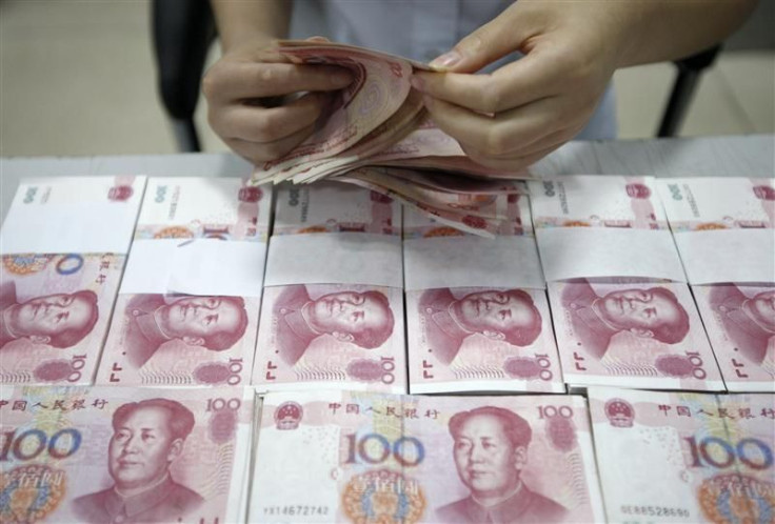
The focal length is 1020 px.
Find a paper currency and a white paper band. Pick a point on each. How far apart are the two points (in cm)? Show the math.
Paper currency: at (183, 294), depth ≈ 53.5 cm
White paper band: at (608, 254), depth ≈ 55.1 cm
Offset across the image ≈ 22.7 cm
Depth offset = 55.1 − 53.5 = 1.6 cm
Total distance = √(offset across the image² + depth offset²) = √(22.7² + 1.6²) = 22.8 cm
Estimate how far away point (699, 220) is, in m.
0.569
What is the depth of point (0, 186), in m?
0.602
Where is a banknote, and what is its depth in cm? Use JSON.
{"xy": [631, 336], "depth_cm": 51.8}
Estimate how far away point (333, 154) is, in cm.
54.6
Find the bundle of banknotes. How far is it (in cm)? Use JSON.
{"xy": [390, 143], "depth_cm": 54.3}
